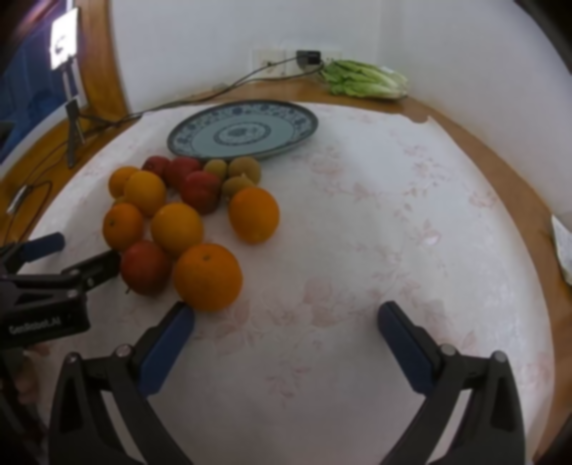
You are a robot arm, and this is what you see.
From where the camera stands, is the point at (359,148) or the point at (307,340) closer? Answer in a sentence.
Of the point at (359,148) and the point at (307,340), the shallower in depth is the point at (307,340).
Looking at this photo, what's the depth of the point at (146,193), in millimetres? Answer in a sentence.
The range from the camera to the point at (146,193) is 139 mm.
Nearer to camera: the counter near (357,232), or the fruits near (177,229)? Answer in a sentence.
In the depth comparison of the counter near (357,232) and the fruits near (177,229), the closer one is the fruits.
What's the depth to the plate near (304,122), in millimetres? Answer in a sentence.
Seen from the camera, the plate near (304,122) lies at a depth of 241 mm.
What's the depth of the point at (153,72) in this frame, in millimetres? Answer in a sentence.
The camera sees the point at (153,72) at a depth of 338 mm.
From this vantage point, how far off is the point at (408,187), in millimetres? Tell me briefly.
The point at (408,187) is at a depth of 181 mm.
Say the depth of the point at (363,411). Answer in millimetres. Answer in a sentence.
In camera coordinates, the point at (363,411) has a depth of 80 mm.
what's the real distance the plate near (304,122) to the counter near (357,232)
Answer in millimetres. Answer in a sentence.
The estimated distance from the counter near (357,232) to the plate near (304,122) is 168 mm.
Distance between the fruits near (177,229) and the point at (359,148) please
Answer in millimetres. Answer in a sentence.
The segment joining the fruits near (177,229) and the point at (359,148) has a length of 205 mm.
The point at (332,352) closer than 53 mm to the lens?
nope
